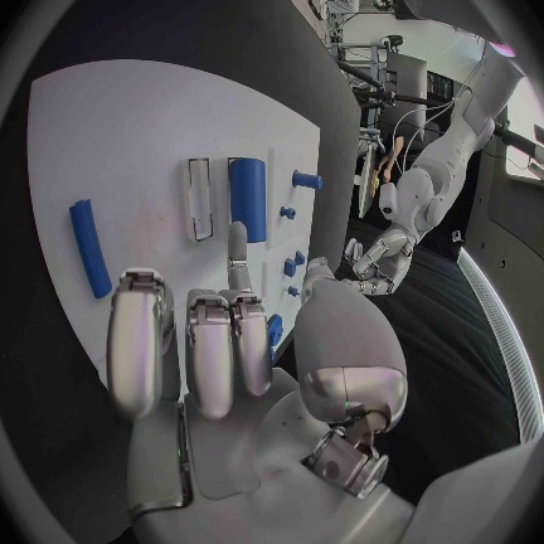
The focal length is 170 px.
**What's the camera depth reading for the point at column 404, row 285? A rough figure will do.**
About 1093 millimeters

**Could you work out the distance between the block at pixel column 248, row 197 and the point at column 132, row 252? A rough figure will do.**
About 101 millimeters

**How much deeper does the block at pixel column 248, row 197 sit in the image than the point at column 132, row 252? A rough figure will do.**
About 38 millimeters

**What's the depth to the point at column 218, row 95? A rough figure will do.**
About 116 millimeters

**The point at column 404, row 285 and the point at column 218, row 95: distance? A rough figure will do.**
About 1487 millimeters

**What distance is the point at column 275, row 213 from the camera at? A rough figure will do.**
About 224 millimeters

